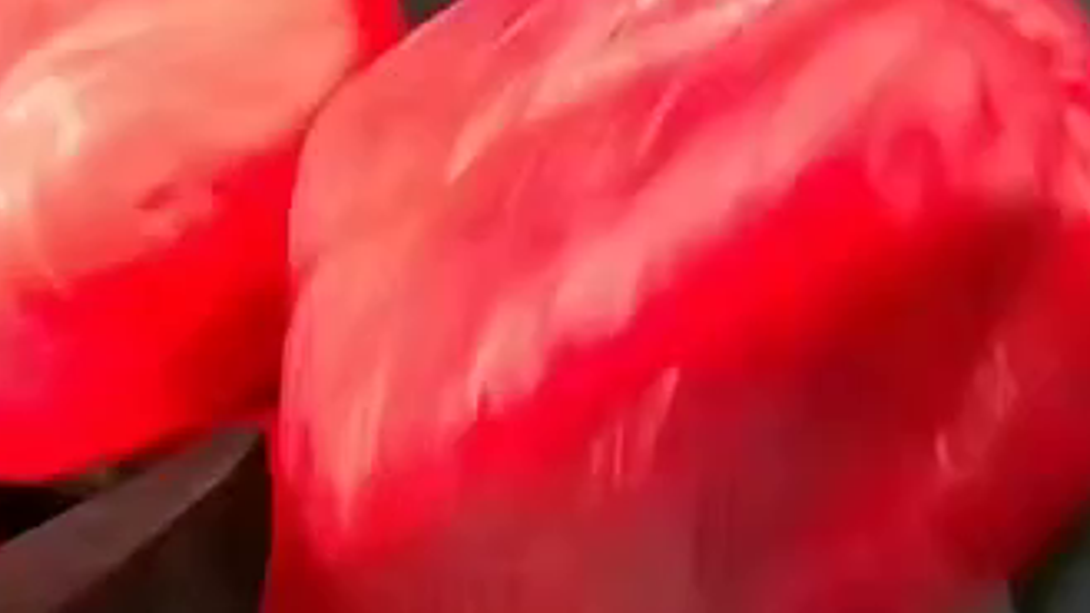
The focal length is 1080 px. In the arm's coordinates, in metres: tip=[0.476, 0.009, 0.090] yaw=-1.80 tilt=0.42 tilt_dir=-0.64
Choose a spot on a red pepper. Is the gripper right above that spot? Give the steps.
Red pepper: pixel (713, 293)
Where the gripper would land: (638, 473)
Error right in the picture ≈ -0.005 m (measured in the arm's xy plane; from this camera angle, the point appears right of the landing spot)
Error up in the picture ≈ 0.016 m
Picture right, in the arm's axes = (cos(yaw), sin(yaw)) = (cos(-1.80), sin(-1.80)) = (-0.227, -0.974)
Picture up, in the arm's axes = (-sin(yaw), cos(yaw)) = (0.974, -0.227)
Move = error right × picture right + error up × picture up = -0.005 × (-0.227, -0.974) + 0.016 × (0.974, -0.227) = (0.017, 0.001) m
Target = tip + move = (0.476, 0.009) + (0.017, 0.001) = (0.493, 0.010) m
Length of the move = √(0.017² + 0.001²) = 0.017 m
Lined up (within 0.02 m)? 0.017 < 0.02, so yes
